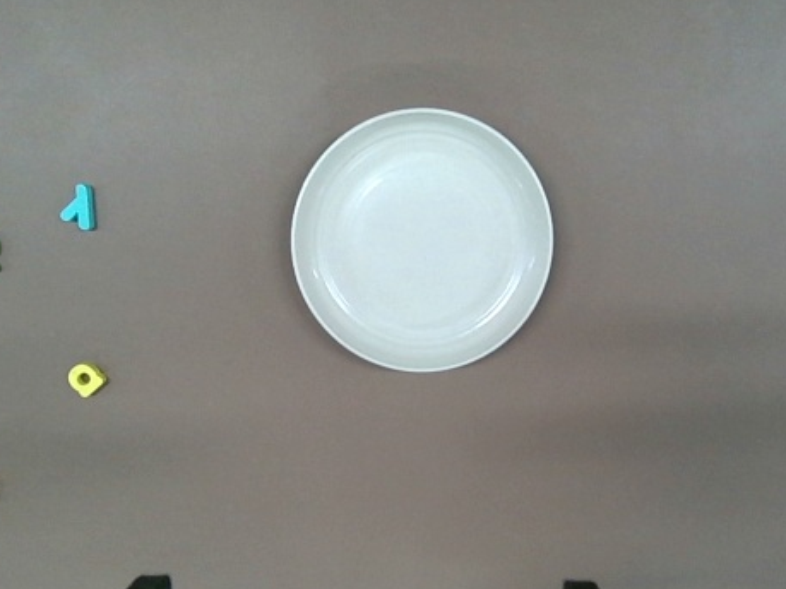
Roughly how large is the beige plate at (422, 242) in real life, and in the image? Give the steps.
True span ≈ 20.1 cm
Edge pixels: (422, 108), (422, 372)
Apparent span = 372 - 108 = 264 px
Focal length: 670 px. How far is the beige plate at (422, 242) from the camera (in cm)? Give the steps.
Distance from the camera = focal length * true span / apparent span = 670 * 20.1 / 264 = 51.0 cm
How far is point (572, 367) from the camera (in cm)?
55.2
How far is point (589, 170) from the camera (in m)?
0.51
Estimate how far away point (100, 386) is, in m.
0.55
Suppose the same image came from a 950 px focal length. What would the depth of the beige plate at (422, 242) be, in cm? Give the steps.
Distance from the camera = focal length * true span / apparent span = 950 * 20.1 / 264 = 72.3 cm
